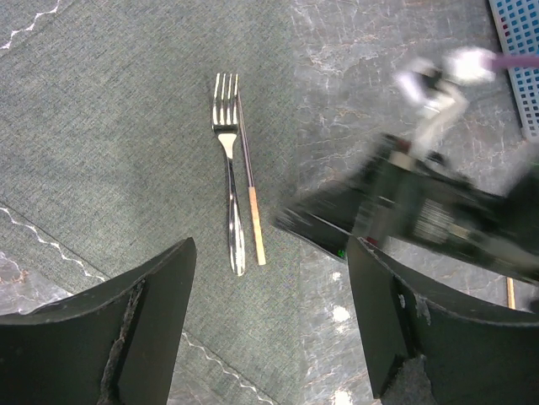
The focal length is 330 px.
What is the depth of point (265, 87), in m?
0.341
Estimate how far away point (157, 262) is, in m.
0.112
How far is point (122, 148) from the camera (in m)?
0.288
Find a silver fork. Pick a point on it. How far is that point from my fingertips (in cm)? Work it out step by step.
Where the fingertips would meet: pixel (270, 245), depth: about 14.9 cm
Silver fork: pixel (225, 126), depth: about 32.2 cm
Ahead = object depth - fingertip depth = 32.2 - 14.9 = 17.3 cm
Right of the fingertips: about -4.6 cm
Down from the fingertips: about -9.4 cm
Total distance = sqrt(ahead^2 + right^2 + down^2) = sqrt(17.3^2 + (-4.6)^2 + (-9.4)^2) = 20.2 cm
